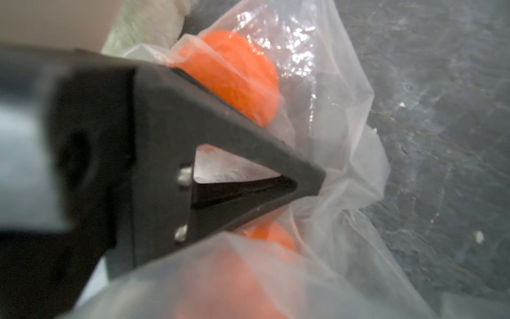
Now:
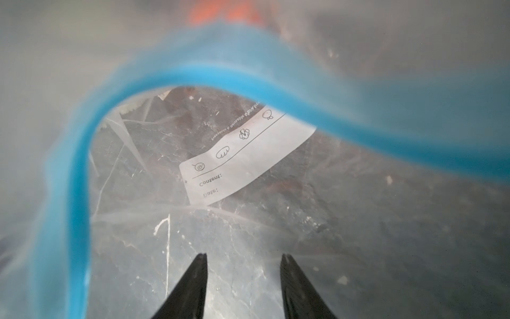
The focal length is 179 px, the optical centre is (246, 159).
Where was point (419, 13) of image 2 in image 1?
out of view
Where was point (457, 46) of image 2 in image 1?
out of view
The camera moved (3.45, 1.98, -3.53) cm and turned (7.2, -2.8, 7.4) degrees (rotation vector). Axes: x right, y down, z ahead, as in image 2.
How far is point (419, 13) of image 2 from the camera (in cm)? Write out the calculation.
In image 1: out of view, so can't triangulate
Depth ~ 14.3 cm
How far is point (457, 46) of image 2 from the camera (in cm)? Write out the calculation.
In image 1: out of view, so can't triangulate
Depth ~ 12.7 cm
